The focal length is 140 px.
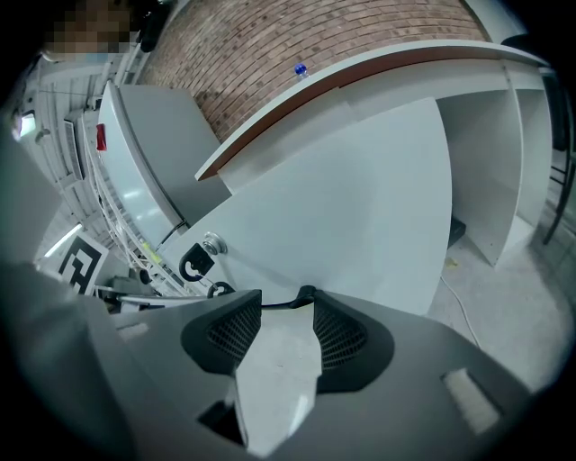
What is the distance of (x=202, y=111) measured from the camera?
0.669m

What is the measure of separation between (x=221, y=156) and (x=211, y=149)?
2.010ft

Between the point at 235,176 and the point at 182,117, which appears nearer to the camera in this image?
the point at 235,176

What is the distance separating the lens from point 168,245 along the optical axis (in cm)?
47.0

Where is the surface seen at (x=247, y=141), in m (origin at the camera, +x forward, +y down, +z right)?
(0.241, -0.165, -0.085)

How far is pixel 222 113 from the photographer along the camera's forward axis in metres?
0.667

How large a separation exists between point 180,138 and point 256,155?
57.7 centimetres

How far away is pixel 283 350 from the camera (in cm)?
47.7

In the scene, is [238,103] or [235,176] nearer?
[235,176]

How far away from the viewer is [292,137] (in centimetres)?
22.7

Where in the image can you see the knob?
[211,242]

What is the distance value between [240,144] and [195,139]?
0.608 metres

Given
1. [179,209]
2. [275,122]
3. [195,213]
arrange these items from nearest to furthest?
[275,122], [179,209], [195,213]

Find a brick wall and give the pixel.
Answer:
(297,44)

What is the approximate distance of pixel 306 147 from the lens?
23.3cm

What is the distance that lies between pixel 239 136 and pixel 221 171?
135mm

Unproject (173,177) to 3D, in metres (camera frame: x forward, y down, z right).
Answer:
(0.427, -0.187, -0.464)

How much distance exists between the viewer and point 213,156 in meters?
0.221

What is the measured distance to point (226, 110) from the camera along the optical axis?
0.651 m
